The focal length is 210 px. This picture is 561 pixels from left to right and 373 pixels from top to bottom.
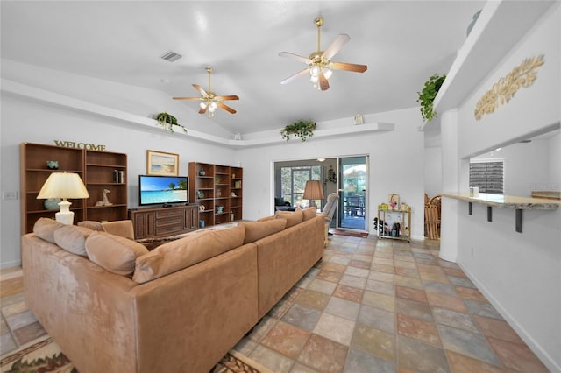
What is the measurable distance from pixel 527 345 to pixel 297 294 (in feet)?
5.96

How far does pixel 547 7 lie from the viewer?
142 cm

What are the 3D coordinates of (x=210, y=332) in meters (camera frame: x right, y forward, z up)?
(-0.43, 1.28, -0.90)

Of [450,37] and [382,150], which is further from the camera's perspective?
[382,150]

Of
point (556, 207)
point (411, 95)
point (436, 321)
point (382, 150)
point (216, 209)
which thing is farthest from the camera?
point (216, 209)

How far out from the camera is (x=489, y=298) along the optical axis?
213cm

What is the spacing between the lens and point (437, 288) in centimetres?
241

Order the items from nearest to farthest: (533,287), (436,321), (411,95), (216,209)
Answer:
(533,287)
(436,321)
(411,95)
(216,209)

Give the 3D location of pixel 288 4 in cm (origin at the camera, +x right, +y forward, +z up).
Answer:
(10, 246, 216)

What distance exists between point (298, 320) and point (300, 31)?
3510 mm

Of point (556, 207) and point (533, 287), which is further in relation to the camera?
point (533, 287)

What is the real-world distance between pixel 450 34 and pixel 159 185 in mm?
5686

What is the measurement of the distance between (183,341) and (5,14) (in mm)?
4088

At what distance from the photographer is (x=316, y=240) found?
2998 mm

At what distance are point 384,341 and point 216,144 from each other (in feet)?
19.7

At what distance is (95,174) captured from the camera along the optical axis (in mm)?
3941

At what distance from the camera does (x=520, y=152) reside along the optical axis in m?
1.87

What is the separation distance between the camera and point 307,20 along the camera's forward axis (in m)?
2.68

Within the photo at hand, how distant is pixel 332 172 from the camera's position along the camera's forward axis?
7168 mm

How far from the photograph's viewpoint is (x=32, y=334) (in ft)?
5.51

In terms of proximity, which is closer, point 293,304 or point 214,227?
point 293,304

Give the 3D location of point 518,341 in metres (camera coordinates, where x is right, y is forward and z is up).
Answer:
(1.83, 1.59, -1.20)

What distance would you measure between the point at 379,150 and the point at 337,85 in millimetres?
1896
